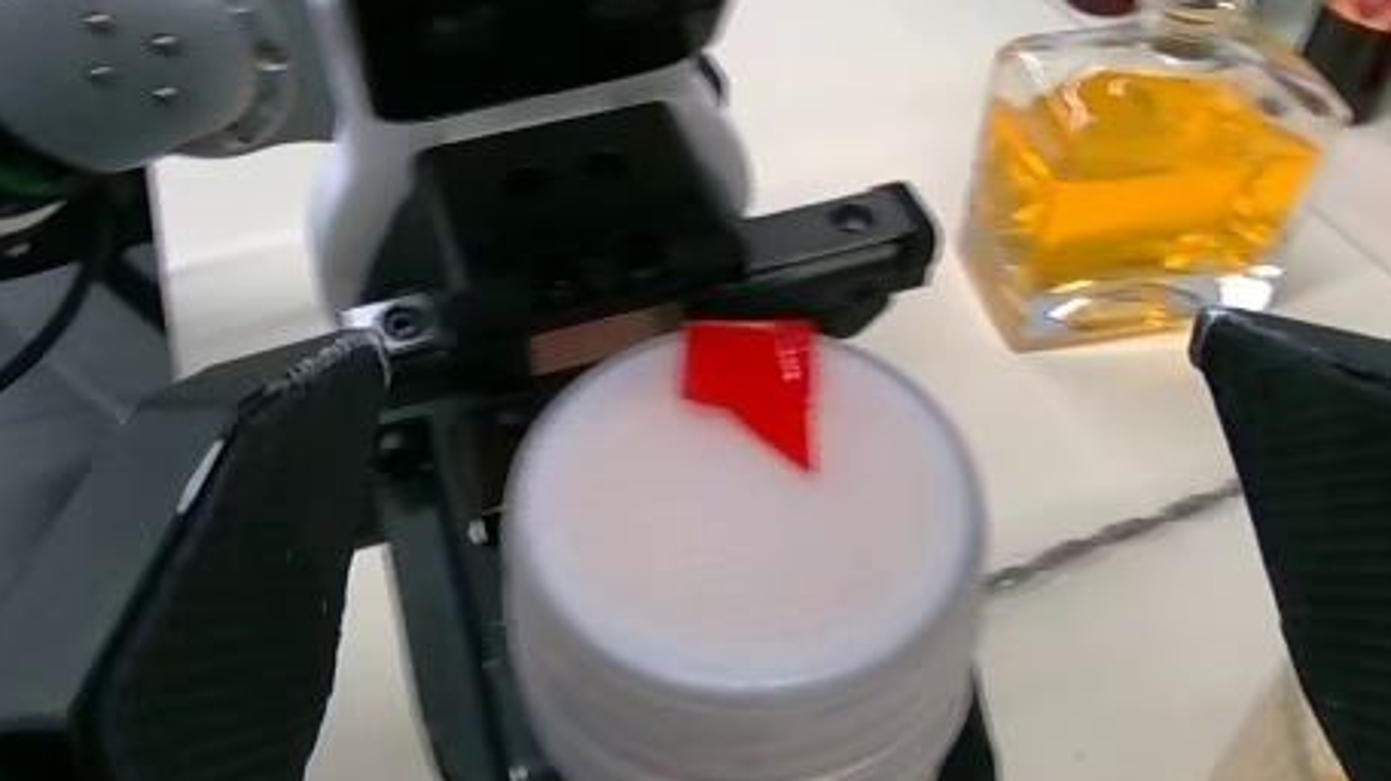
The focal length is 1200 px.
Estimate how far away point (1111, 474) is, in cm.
34.7
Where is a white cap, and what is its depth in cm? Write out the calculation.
Location: (742, 629)
Endpoints: (509, 594), (976, 603)
Size in pixels = √((976 − 509)² + (603 − 594)²) = 467 px
Physical size ≈ 3.4 cm
Distance from the camera = focal length × physical size / size in pixels = 1200 × 3.4 / 467 = 8.7 cm
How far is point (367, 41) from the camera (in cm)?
11.4
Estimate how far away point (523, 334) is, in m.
0.137
